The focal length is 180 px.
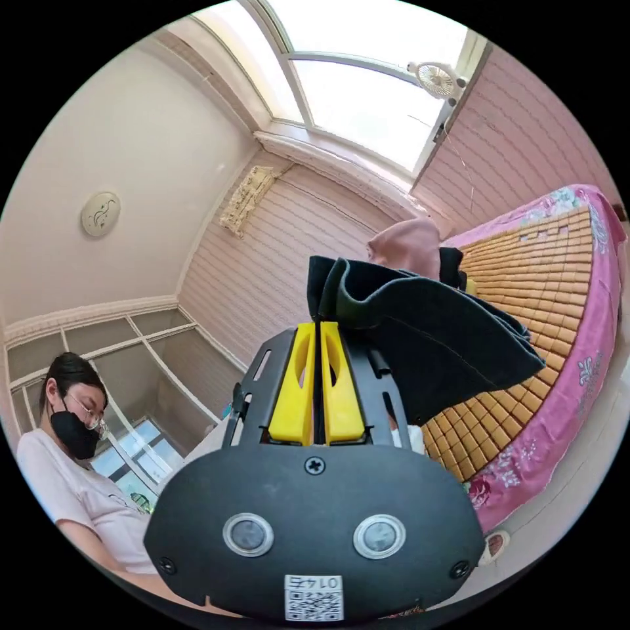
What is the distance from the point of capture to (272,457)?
0.046m

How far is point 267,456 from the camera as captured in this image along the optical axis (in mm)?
47

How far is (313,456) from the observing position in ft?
0.155

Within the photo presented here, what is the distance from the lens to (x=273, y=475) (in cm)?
4.2
